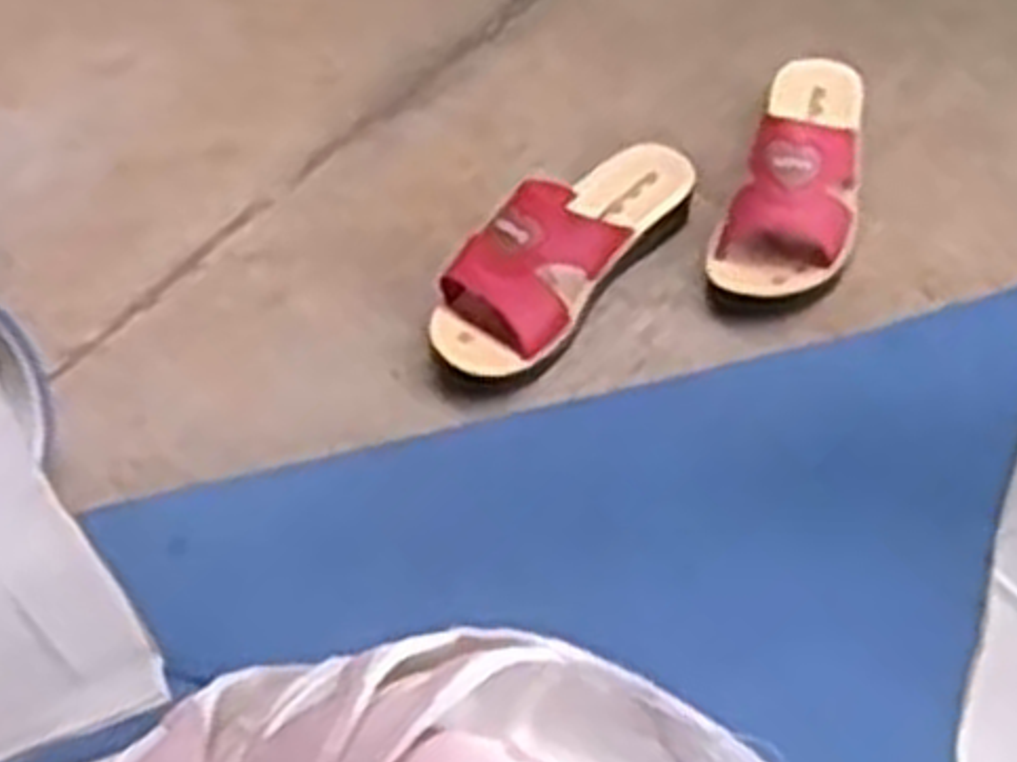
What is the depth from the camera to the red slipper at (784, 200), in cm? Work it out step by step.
Opposite edges: (845, 63), (748, 312)
Physical size across the view ≈ 18.1 cm
Size in pixels = √((845 − 748)² + (312 − 63)²) = 267 px
Focal length ≈ 1670 px
Depth = focal length × physical size ÷ size in pixels = 1670 × 18.1 ÷ 267 = 113.2 cm
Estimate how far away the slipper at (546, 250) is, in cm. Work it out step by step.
Opposite edges: (660, 143), (447, 370)
Physical size across the view ≈ 20.4 cm
Size in pixels = √((660 − 447)² + (370 − 143)²) = 311 px
Depth = focal length × physical size ÷ size in pixels = 1670 × 20.4 ÷ 311 = 109.5 cm
